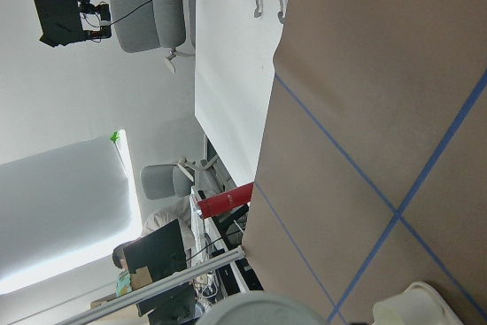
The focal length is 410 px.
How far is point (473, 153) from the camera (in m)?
0.52
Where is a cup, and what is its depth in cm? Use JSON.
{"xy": [413, 310], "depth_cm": 62.2}
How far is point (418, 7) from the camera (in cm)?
53.7
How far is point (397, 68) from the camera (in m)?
0.60
